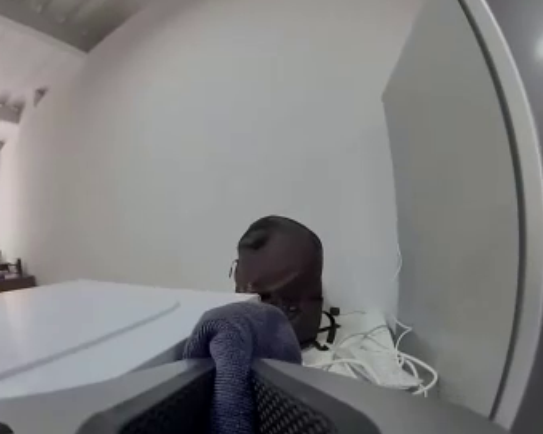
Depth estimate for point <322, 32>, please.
It's 0.884 m away.
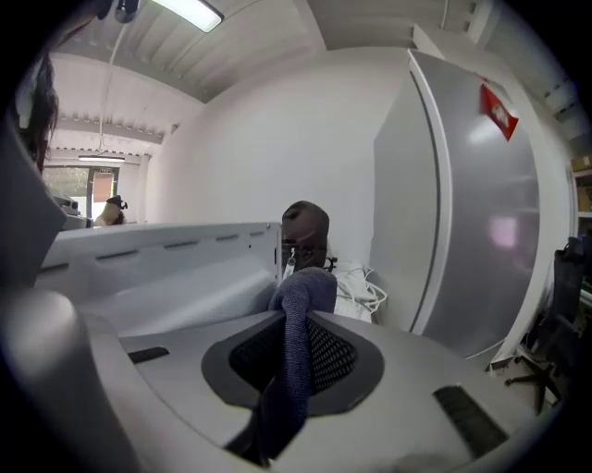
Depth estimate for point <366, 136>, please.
It's 0.712 m away.
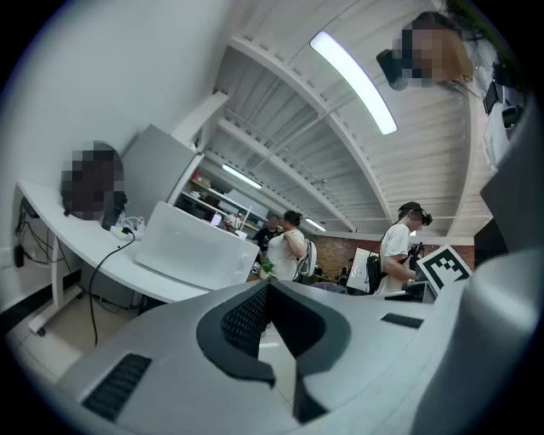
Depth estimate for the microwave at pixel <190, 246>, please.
It's 0.433 m away.
